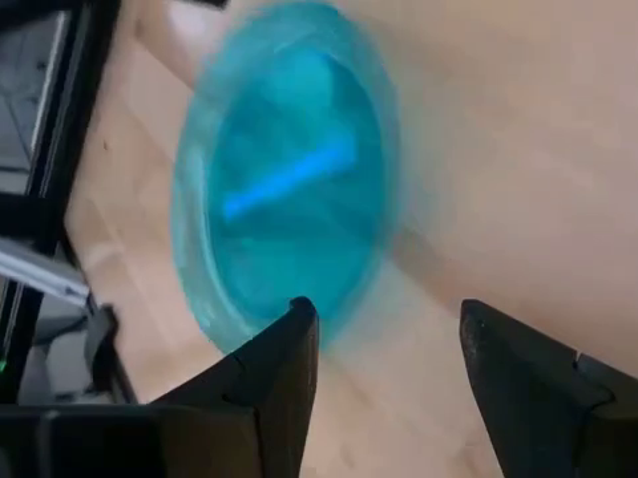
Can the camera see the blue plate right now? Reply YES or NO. YES.
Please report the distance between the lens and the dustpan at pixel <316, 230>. Dustpan not visible.
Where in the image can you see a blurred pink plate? Blurred pink plate not visible.
